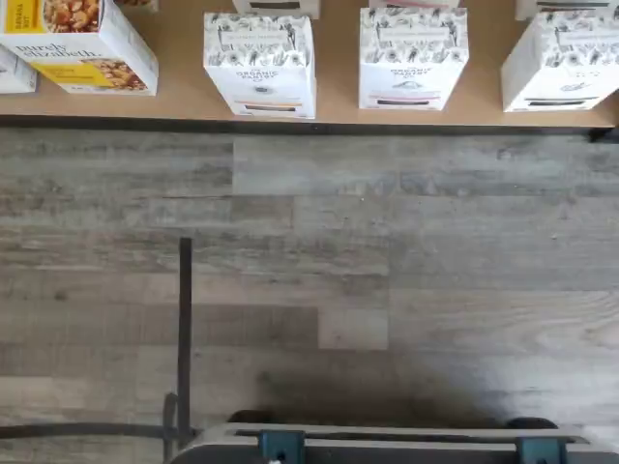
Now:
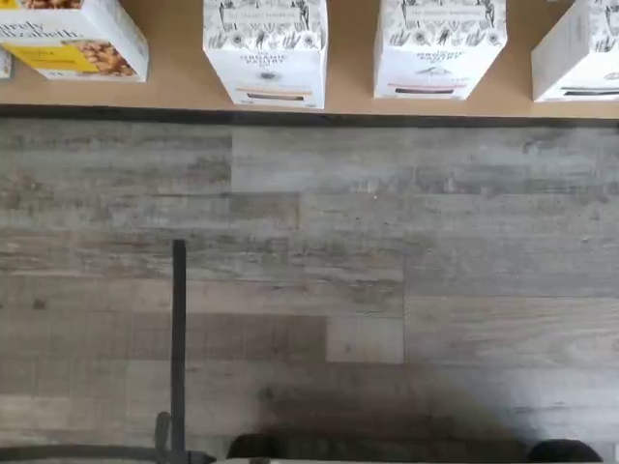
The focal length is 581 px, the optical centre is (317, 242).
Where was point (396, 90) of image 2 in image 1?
[377, 102]
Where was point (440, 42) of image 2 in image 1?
[410, 59]
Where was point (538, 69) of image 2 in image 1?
[505, 82]
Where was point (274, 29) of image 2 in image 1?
[265, 49]
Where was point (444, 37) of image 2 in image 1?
[413, 55]
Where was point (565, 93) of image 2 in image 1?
[529, 103]
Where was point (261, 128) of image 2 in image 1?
[260, 136]
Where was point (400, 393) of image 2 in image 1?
[385, 377]
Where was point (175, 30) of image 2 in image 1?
[182, 50]
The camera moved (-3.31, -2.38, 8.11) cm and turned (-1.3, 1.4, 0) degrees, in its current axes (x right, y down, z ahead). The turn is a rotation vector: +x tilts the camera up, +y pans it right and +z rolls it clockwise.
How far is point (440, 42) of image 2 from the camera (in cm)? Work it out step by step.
Same point in image 1: (410, 59)
Lens distortion: small
Without the rotation = (410, 59) rotated by (1.3, -1.4, 0) degrees = (396, 45)
Parallax in x = 396 − 440 = -44 px
Pixels from centre = 396 − 317 = 79 px
Depth = (focal length × move right − pixels from centre × move ahead) ÷ parallax = (581 × (-3.31) − 79 × 8.11) ÷ (-44) = (-1923.11 − 640.69) ÷ (-44) = -2563.8 ÷ (-44) = 58.3 cm
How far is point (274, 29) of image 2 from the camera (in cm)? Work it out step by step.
Same point in image 1: (265, 49)
Lens distortion: small
Without the rotation = (265, 49) rotated by (1.3, -1.4, 0) degrees = (250, 34)
Parallax in x = 250 − 274 = -24 px
Pixels from centre = 250 − 317 = -67 px
Depth = (focal length × move right − pixels from centre × move ahead) ÷ parallax = (581 × (-3.31) − (-67) × 8.11) ÷ (-24) = (-1923.11 − (-543.37)) ÷ (-24) = -1379.74 ÷ (-24) = 57.5 cm
